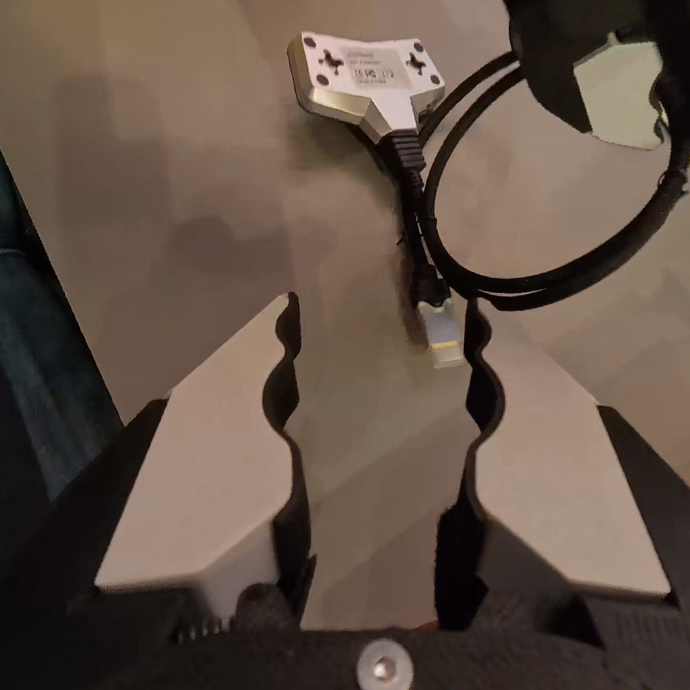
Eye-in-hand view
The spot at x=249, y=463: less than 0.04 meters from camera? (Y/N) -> N
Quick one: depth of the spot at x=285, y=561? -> ~0.074 meters
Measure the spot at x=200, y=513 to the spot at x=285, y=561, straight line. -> ~0.015 meters
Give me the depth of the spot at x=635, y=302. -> ~0.289 meters
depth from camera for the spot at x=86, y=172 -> ~0.258 meters
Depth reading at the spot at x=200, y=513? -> ~0.072 meters
